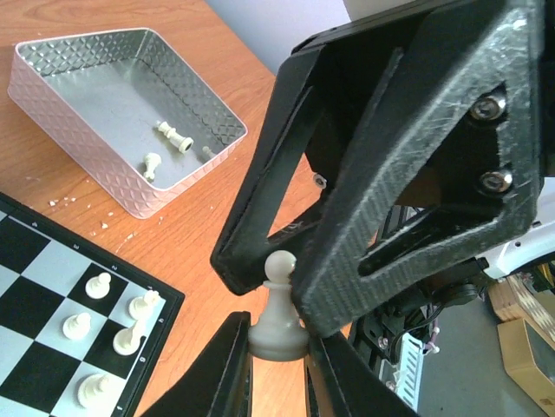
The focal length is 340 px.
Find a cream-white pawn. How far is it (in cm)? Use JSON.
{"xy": [278, 320], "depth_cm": 7.7}
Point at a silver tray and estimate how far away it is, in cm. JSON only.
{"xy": [130, 195], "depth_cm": 30.0}
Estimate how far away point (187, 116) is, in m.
0.427
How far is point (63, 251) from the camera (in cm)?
24.7
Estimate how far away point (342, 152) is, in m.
0.121
